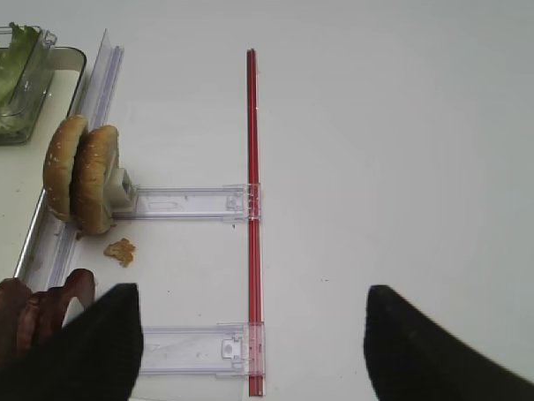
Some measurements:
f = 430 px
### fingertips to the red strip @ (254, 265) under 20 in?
Yes

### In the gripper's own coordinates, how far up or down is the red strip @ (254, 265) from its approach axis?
Down by 4.2 in

